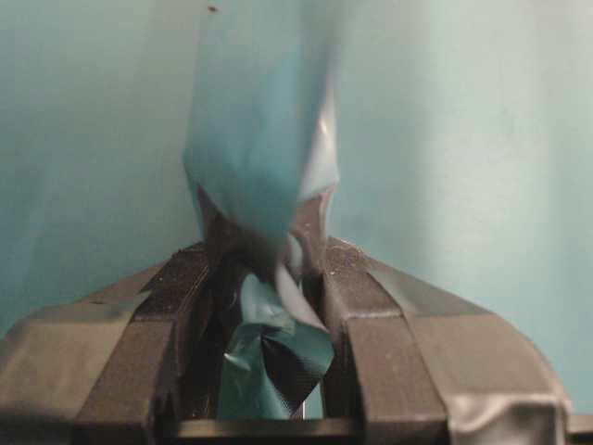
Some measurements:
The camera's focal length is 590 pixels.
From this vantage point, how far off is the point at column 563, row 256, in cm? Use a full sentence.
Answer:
The distance between the lens and the point at column 563, row 256 is 16.5 cm.
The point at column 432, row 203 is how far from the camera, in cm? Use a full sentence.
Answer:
From where the picture was taken, the point at column 432, row 203 is about 16.6 cm away.
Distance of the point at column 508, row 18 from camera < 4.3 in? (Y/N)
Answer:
N
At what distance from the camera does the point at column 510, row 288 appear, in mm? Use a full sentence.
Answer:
The camera sees the point at column 510, row 288 at a depth of 161 mm.
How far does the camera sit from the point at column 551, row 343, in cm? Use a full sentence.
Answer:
The depth of the point at column 551, row 343 is 15.7 cm.
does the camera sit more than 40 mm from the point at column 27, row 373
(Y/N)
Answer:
Y
